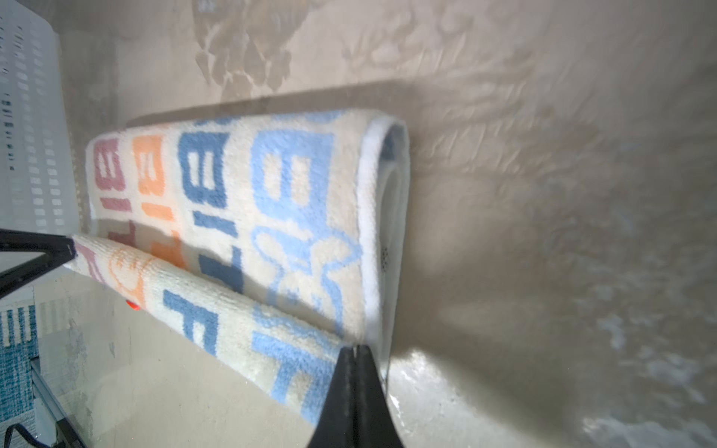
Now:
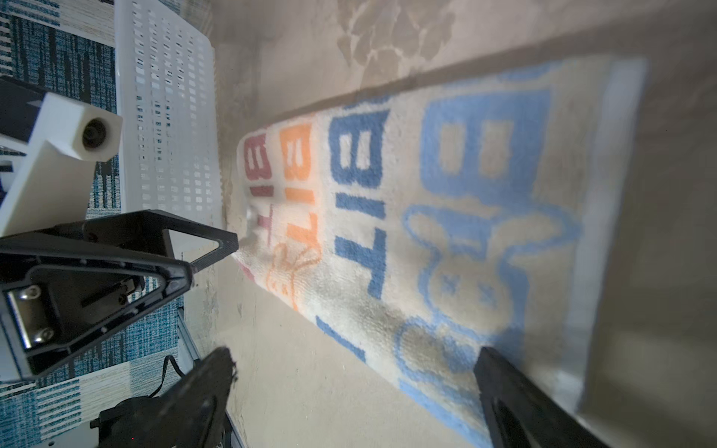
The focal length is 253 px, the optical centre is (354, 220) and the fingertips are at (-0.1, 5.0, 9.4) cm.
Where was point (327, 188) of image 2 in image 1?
[183, 205]
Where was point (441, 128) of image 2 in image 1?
[264, 158]
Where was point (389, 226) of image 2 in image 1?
[242, 244]
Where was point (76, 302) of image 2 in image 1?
out of view
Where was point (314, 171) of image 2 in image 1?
[168, 186]
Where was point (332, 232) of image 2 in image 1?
[195, 250]
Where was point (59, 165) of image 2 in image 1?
out of view
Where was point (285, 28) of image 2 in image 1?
[142, 30]
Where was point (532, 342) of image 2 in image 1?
[349, 340]
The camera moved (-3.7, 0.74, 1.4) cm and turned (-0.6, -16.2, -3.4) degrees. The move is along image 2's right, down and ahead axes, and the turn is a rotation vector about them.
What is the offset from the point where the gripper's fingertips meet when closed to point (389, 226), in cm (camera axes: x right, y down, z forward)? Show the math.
Match in image 1: (242, 244)
Lens distortion: small
Corrected for the turn = (242, 244) rotated by (0.6, 16.2, 3.4) degrees = (319, 235)
Disparity in x = 319 - 389 = -70 px
Pixels from centre = 319 - 354 = -35 px
Depth = (focal length · move right - pixels from centre · move ahead) / disparity = (253 · (-3.7) - (-35) · 1.4) / (-70) = (-936.1 - (-49)) / (-70) = -887.1 / (-70) = 12.7 cm
Right of the camera = (x - centre x) · depth / focal length = (389 - 354) · 12.7 / 253 = 1.8 cm
Down from the camera = (y - centre y) · depth / focal length = (226 - 220) · 12.7 / 253 = 0.3 cm
From the fingertips = (right, down, depth) - fingertips = (1.8, 0.3, 12.7) - (-0.1, 5.0, 9.4) = (1.9, -4.7, 3.3) cm
Between the fingers? no
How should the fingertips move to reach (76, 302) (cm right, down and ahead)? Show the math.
Match in image 1: out of view, so can't triangulate
Depth ≈ 14.0 cm
Right of the camera ≈ -15.5 cm
Down from the camera ≈ 4.3 cm
From the fingertips = (right, down, depth) - fingertips = (-15.5, 4.3, 14.0) - (-0.1, 5.0, 9.4) = (-15.4, -0.7, 4.6) cm
Between the fingers? no
